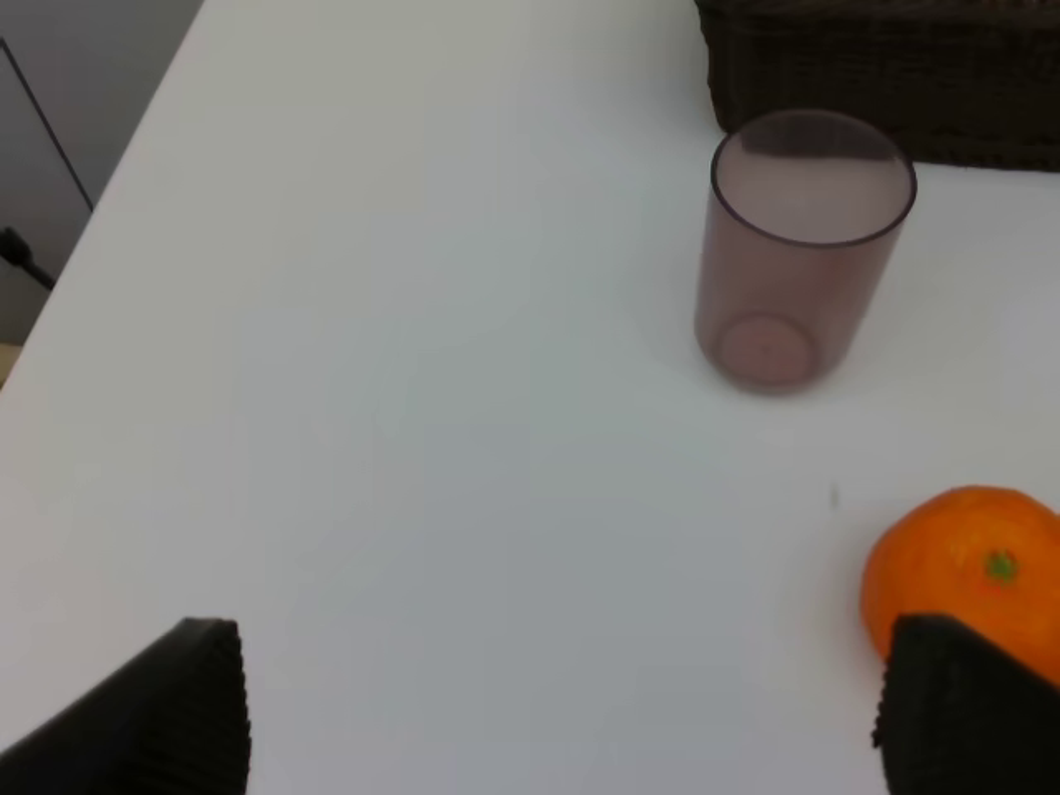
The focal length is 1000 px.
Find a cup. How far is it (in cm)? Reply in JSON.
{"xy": [804, 249], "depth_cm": 33.6}
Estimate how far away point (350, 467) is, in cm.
39.6
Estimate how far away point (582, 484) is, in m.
0.39
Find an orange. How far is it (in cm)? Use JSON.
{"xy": [966, 570], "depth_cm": 31.7}
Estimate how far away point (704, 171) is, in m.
0.48
